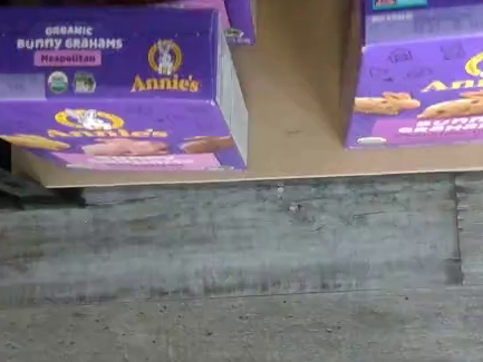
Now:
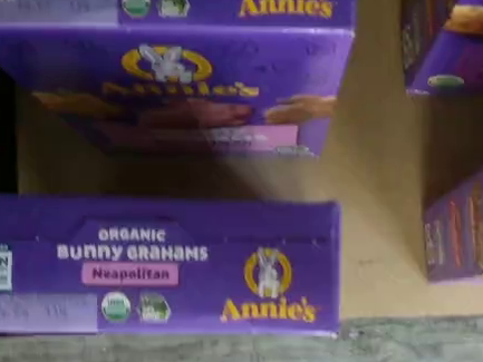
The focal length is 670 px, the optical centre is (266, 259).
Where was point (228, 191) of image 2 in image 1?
hidden
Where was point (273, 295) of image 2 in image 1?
[168, 74]
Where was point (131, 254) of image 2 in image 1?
[68, 46]
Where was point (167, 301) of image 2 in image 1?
[94, 79]
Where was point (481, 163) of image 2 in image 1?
hidden
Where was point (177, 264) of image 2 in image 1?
[101, 53]
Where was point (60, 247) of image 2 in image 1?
[19, 42]
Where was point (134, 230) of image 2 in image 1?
[70, 29]
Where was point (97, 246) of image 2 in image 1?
[44, 41]
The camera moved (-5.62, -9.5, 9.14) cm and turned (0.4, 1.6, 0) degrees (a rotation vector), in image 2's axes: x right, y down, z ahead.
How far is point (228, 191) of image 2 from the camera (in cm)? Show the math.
Same point in image 1: hidden, so can't triangulate
Estimated depth ≈ 42.6 cm
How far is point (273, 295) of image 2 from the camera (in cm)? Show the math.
Same point in image 1: (168, 74)
Lens distortion: small
With the camera's turn undone = (168, 74) rotated by (-0.4, -1.6, 0) degrees = (149, 78)
Shift in y = 78 - 295 = -217 px
Pixels from centre = 78 - 259 = -181 px
Depth = (focal length × move down - pixels from centre × move ahead) / shift = (670 × (-9.5) - (-181) × 9.14) / (-217) = (-6365 - (-1654.34)) / (-217) = -4710.66 / (-217) = 21.7 cm
